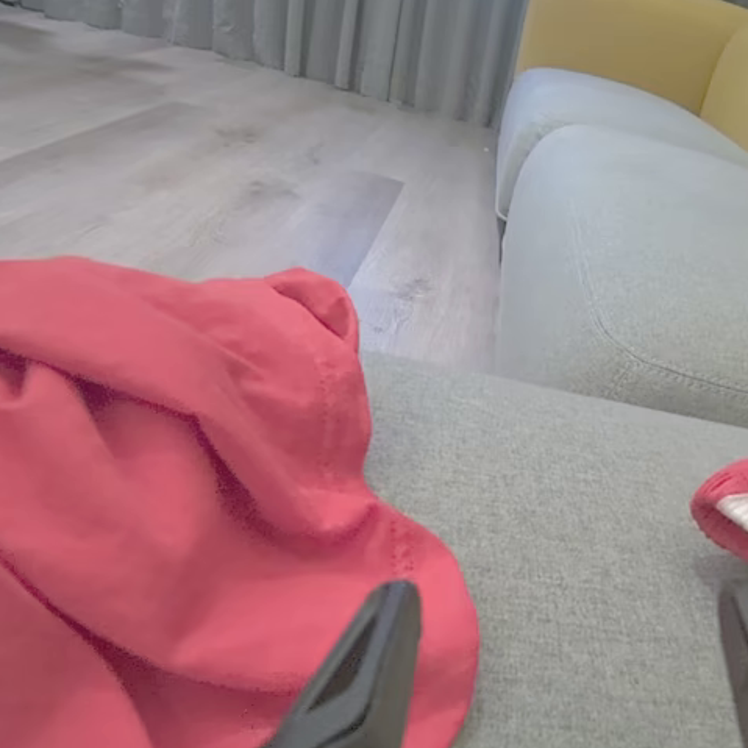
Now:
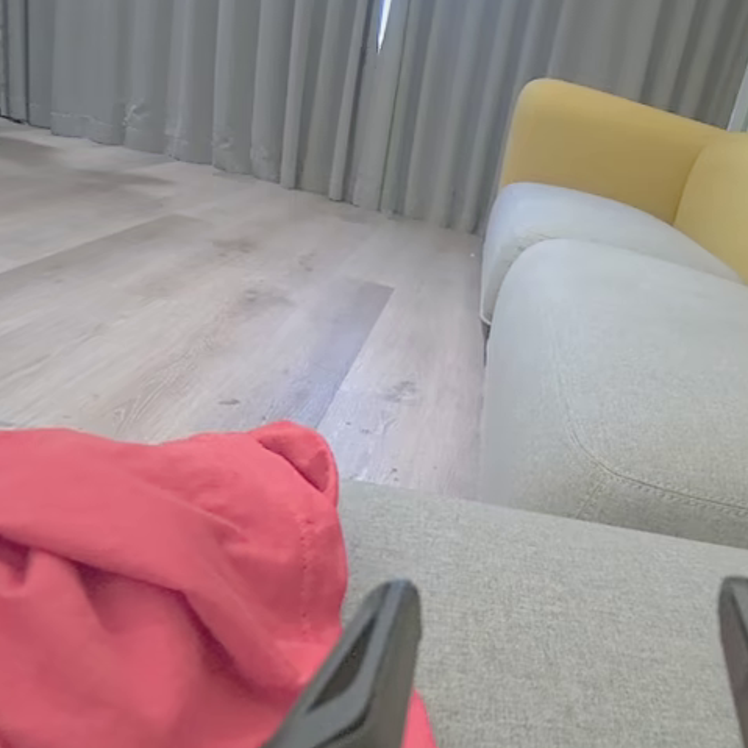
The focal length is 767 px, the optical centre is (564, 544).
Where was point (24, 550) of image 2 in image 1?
[20, 362]
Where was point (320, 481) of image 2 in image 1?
[340, 328]
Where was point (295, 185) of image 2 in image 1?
[301, 72]
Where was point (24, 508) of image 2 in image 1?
[19, 317]
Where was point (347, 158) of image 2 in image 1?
[354, 44]
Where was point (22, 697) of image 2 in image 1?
[23, 515]
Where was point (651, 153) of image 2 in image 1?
[678, 38]
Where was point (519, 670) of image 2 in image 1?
[552, 532]
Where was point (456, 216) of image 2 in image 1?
[469, 107]
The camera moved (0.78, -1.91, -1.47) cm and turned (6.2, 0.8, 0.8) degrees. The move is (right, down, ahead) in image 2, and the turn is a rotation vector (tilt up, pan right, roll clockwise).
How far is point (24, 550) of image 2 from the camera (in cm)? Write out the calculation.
Same point in image 1: (20, 362)
Lens distortion: too large to triangulate
Depth ≈ 16.5 cm
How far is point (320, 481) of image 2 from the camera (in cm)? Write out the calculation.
Same point in image 1: (340, 328)
Lens distortion: small
With the camera's turn undone = (340, 328) rotated by (-6.2, -0.8, -0.8) degrees = (331, 418)
Parallax in y = 418 - 481 = -63 px
Pixels from centre = 418 - 544 = -126 px
Depth = (focal length * move down - pixels from centre * move ahead) / parallax = (767 * (-1.91) - (-126) * (-1.47)) / (-63) = (-1464.97 - 185.22) / (-63) = -1650.19 / (-63) = 26.2 cm
